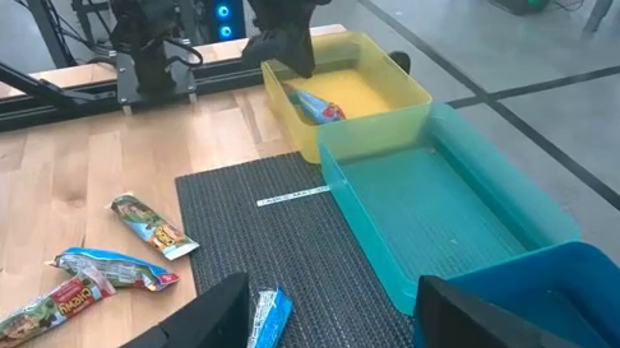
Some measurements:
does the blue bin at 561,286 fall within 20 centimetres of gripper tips nope
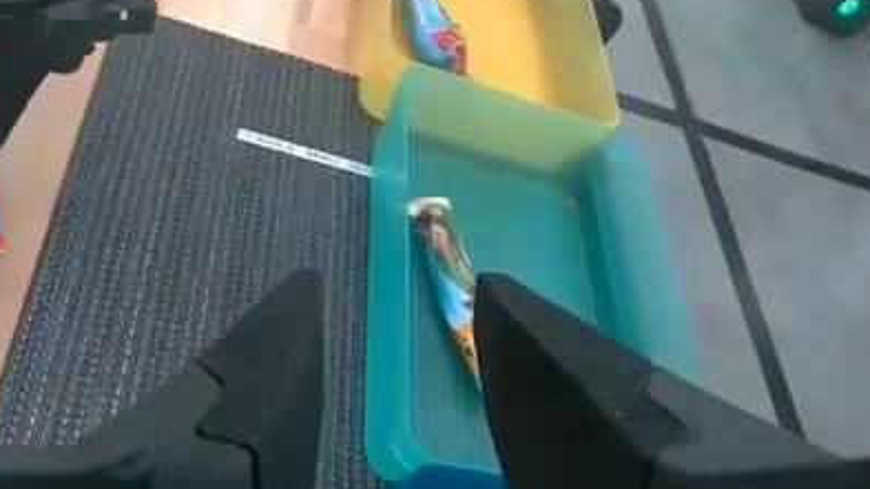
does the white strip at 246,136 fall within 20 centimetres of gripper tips nope
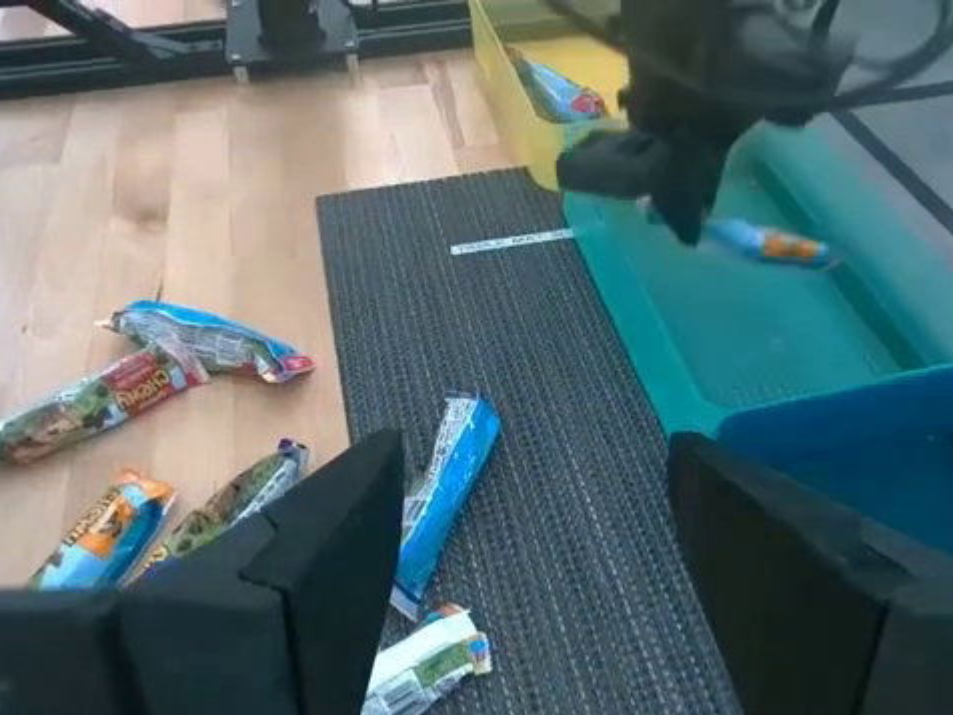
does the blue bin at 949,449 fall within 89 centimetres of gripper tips yep
